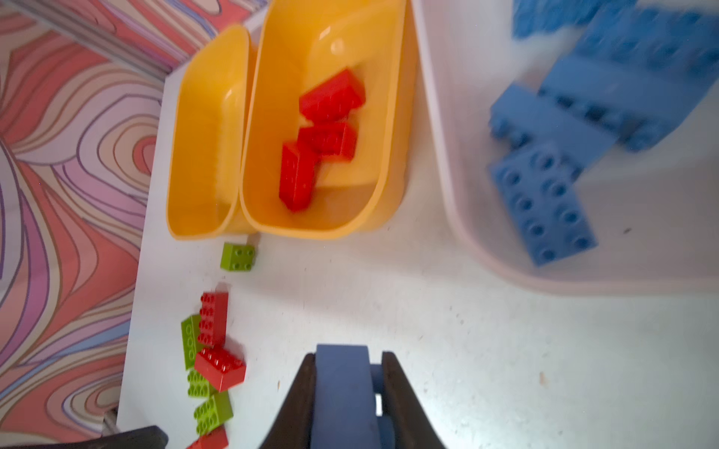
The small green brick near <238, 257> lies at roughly 32 cm from the camera.
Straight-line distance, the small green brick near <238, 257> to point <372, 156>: 20 cm.
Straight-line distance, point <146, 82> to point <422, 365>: 79 cm.
